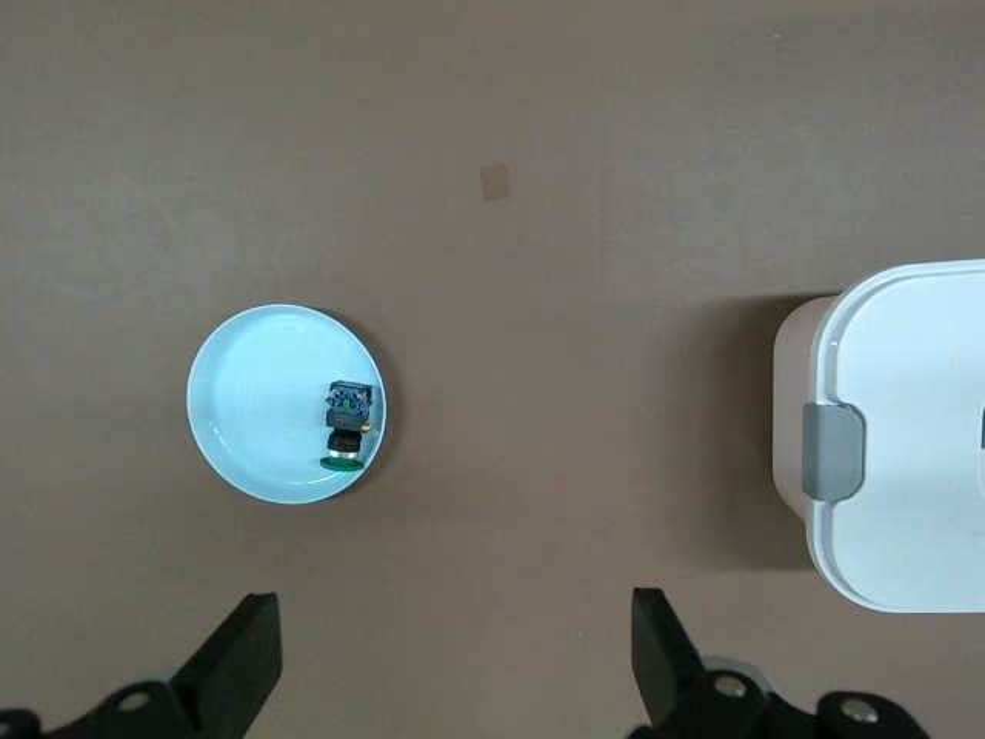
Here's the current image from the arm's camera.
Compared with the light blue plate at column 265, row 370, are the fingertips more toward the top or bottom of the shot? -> Bottom.
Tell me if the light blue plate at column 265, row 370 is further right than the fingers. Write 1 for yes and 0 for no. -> 0
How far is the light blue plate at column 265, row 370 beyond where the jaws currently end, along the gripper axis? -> 15.4 inches.
